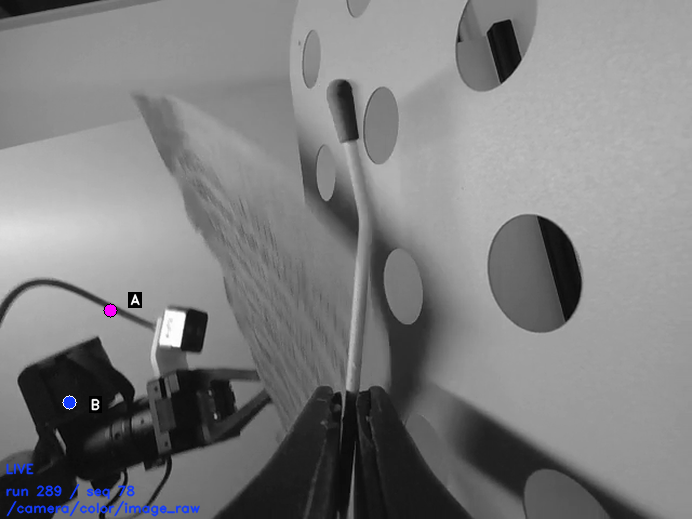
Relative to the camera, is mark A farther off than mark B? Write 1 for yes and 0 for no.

1

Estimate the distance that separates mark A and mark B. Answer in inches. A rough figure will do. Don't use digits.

eleven inches

